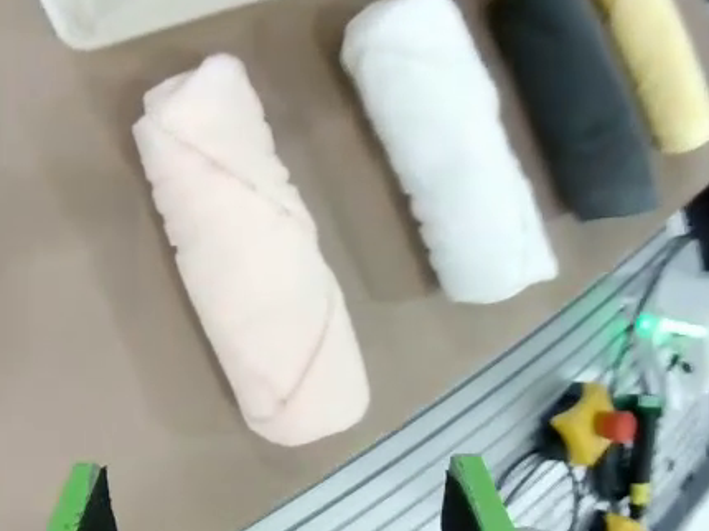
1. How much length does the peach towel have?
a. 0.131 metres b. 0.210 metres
b
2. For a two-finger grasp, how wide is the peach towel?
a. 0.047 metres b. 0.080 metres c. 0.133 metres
b
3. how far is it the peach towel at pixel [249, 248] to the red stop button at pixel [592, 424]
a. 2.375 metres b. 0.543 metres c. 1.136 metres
b
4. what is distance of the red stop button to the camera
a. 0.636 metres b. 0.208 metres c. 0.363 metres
a
